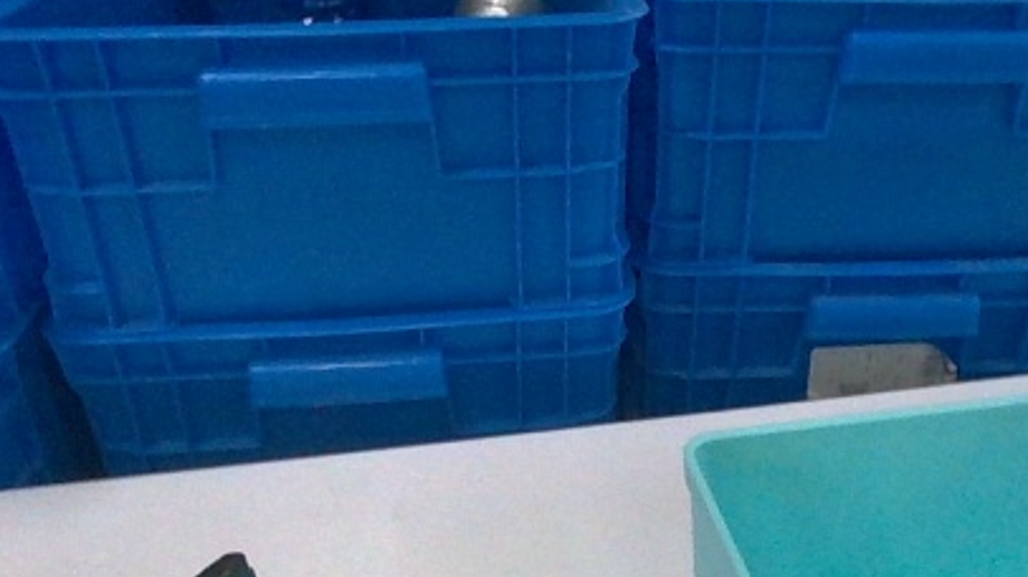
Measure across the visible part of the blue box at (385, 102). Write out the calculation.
Physical span ≈ 29.2 cm
Opposite edges: (5, 120), (625, 92)
Span in the image = √((625 - 5)² + (120 - 92)²) = 621 px
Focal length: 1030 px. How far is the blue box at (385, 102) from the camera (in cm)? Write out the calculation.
Depth = focal length · physical span / span in the image = 1030 · 29.2 / 621 = 48.4 cm
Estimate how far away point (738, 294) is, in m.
0.61
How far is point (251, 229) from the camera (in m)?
0.52
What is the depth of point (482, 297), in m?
0.56
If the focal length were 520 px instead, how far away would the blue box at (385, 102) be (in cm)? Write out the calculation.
Depth = focal length · physical span / span in the image = 520 · 29.2 / 621 = 24.5 cm
